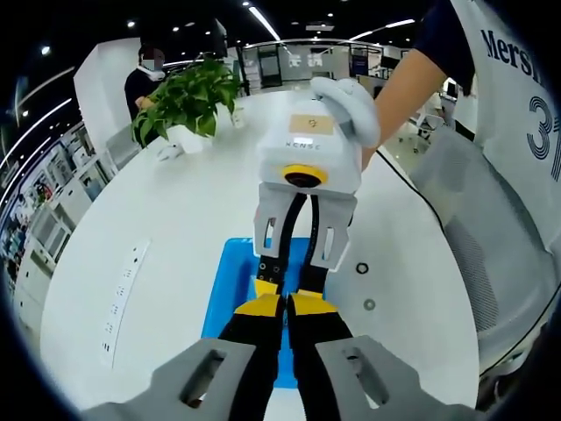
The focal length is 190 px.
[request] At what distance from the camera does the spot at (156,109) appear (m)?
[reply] 0.405
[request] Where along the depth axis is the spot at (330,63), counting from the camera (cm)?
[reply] 426.5
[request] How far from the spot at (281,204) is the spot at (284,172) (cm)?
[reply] 5.2
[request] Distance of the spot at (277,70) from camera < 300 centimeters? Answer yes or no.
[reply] No
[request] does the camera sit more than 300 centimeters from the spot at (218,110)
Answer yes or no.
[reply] No
